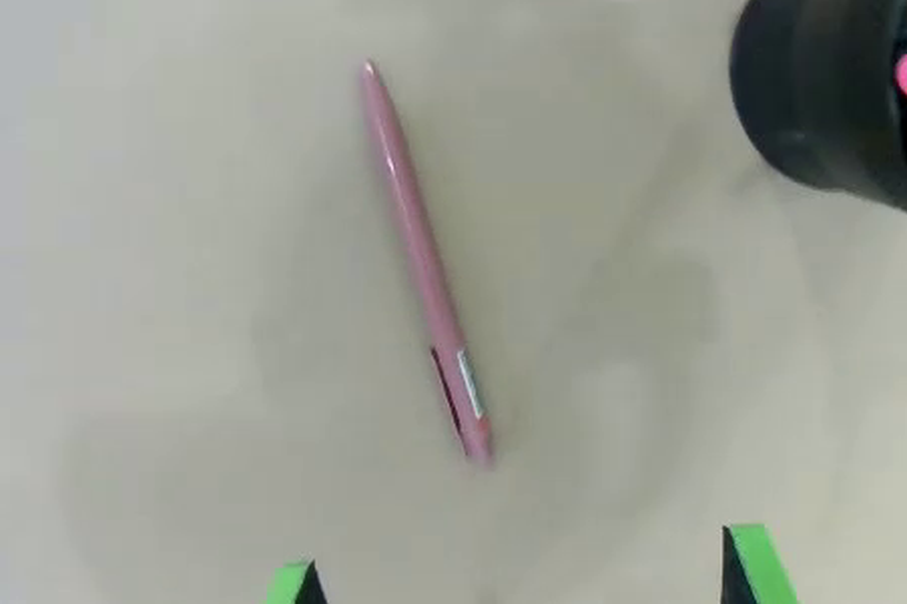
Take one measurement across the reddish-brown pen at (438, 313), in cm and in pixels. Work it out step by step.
Real size ≈ 14.4 cm
Opposite edges: (366, 63), (482, 462)
Size in pixels = √((482 − 366)² + (462 − 63)²) = 416 px
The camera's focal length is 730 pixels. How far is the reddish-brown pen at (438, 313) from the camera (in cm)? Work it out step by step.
Distance = focal length × real size / size in pixels = 730 × 14.4 / 416 = 25.3 cm
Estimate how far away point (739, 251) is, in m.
0.248
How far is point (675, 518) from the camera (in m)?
0.283
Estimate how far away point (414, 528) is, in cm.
27.6
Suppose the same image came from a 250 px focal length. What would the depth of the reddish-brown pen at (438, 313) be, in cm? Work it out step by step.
Distance = focal length × real size / size in pixels = 250 × 14.4 / 416 = 8.7 cm
